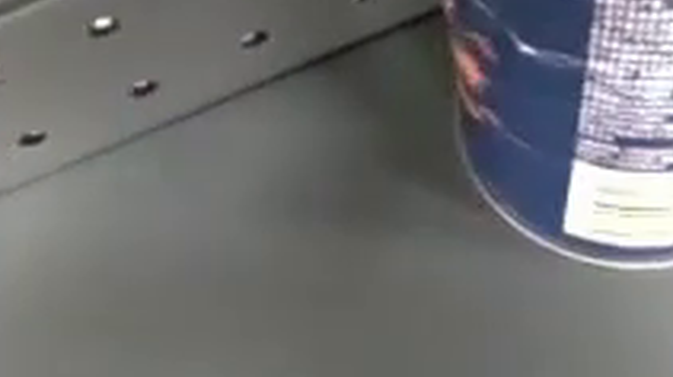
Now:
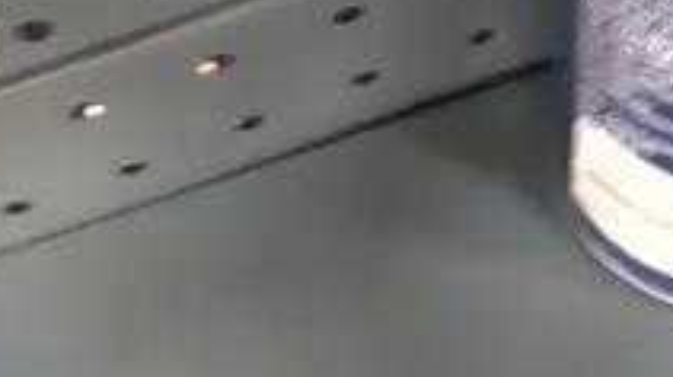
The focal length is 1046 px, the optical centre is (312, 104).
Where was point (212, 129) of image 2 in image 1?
[107, 96]
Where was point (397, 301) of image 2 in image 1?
[297, 250]
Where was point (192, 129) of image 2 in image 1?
[88, 97]
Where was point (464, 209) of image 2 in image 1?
[358, 157]
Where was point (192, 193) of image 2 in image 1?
[96, 161]
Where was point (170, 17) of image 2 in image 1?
out of view
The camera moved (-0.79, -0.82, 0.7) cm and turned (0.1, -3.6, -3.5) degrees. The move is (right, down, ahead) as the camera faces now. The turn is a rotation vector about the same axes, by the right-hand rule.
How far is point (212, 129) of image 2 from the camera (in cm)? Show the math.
Same point in image 1: (107, 96)
Lens distortion: small
With the camera's turn undone = (107, 96) rotated by (-0.1, 3.6, 3.5) degrees = (175, 88)
Parallax in y = 88 - 129 = -41 px
Pixels from centre = 88 - 104 = -16 px
Depth = (focal length * move down - pixels from centre * move ahead) / parallax = (1046 * (-0.82) - (-16) * 0.7) / (-41) = (-857.72 - (-11.2)) / (-41) = -846.52 / (-41) = 20.6 cm
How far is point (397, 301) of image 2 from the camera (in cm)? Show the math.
Same point in image 1: (297, 250)
Lens distortion: small
With the camera's turn undone = (297, 250) rotated by (-0.1, 3.6, 3.5) degrees = (354, 253)
Parallax in y = 253 - 301 = -48 px
Pixels from centre = 253 - 104 = 149 px
Depth = (focal length * move down - pixels from centre * move ahead) / parallax = (1046 * (-0.82) - 149 * 0.7) / (-48) = (-857.72 - 104.3) / (-48) = -962.02 / (-48) = 20.0 cm
